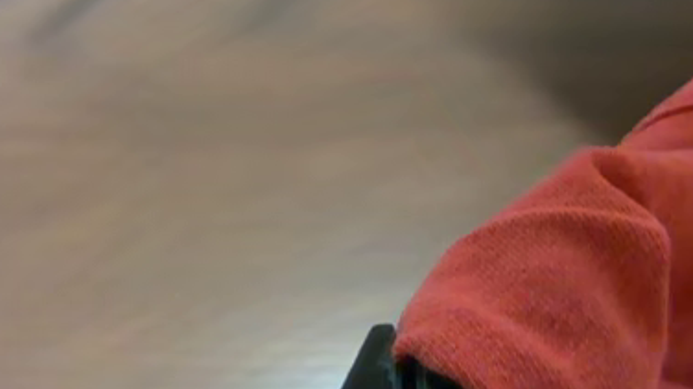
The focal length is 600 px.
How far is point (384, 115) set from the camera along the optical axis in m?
0.242

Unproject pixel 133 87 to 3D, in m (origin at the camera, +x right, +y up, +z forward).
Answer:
(-0.094, 0.048, 0.273)

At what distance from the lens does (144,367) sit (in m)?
0.268

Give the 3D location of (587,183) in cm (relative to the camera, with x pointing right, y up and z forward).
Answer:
(4.4, 0.2, 10.7)

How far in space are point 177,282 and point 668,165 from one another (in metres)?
0.197

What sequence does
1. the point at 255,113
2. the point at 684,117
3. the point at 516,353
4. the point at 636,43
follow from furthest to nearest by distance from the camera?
the point at 255,113 → the point at 636,43 → the point at 684,117 → the point at 516,353

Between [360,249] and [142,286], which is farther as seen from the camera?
[142,286]

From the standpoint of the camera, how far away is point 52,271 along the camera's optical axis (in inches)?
11.06

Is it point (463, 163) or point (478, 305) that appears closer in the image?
point (478, 305)

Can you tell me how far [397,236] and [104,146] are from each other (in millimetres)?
138

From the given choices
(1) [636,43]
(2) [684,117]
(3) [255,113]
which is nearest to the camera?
(2) [684,117]

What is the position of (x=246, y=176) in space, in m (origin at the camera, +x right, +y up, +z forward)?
(-0.042, 0.008, 0.258)

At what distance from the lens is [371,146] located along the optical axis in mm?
243

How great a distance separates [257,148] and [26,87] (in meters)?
0.118

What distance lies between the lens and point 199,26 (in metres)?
0.265

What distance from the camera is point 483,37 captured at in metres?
0.232

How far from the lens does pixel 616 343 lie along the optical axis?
0.088 m

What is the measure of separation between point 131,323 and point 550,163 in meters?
0.188

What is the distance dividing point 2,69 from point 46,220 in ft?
0.247

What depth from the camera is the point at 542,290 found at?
0.088 m

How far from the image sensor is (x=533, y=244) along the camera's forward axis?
94 mm

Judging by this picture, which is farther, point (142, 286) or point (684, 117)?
point (142, 286)

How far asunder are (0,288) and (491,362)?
27.4cm
